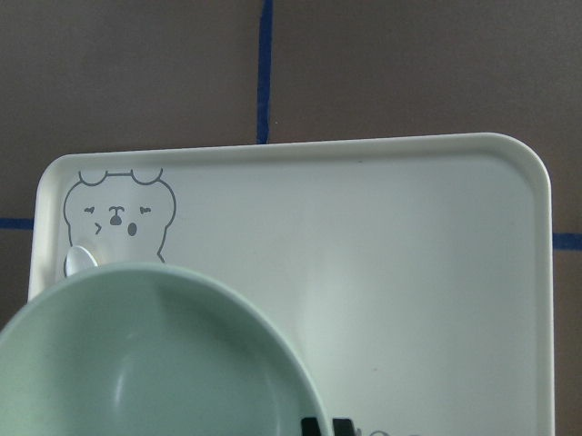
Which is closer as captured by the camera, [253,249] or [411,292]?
[411,292]

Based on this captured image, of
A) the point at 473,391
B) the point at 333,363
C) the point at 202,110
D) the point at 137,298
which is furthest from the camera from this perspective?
the point at 202,110

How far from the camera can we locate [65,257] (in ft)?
1.157

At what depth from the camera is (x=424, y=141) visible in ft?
0.861

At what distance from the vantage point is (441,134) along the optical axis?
0.265 m

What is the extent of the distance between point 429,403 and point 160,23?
0.344 meters

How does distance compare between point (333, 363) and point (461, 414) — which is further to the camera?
point (333, 363)

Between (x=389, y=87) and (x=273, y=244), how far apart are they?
13.1 centimetres

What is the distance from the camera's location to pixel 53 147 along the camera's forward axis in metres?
0.371

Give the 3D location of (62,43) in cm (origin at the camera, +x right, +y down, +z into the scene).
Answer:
(-20.8, -15.7, 37.8)

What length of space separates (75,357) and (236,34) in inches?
9.73

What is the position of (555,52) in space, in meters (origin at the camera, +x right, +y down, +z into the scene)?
(0.156, -0.097, 0.248)

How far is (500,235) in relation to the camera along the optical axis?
0.247 metres

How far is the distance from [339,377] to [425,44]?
22.2cm

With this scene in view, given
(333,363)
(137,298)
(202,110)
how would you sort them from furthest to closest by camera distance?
(202,110)
(333,363)
(137,298)

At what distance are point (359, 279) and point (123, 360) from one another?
0.147 m

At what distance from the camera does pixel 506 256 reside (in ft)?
0.804

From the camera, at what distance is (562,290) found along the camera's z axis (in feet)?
0.774

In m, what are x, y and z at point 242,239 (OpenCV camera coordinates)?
(-0.036, 0.016, 0.301)

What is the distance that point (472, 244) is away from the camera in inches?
9.90

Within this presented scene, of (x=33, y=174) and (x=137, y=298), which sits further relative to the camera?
(x=33, y=174)

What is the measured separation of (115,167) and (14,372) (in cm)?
20.0

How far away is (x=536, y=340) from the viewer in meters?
0.237
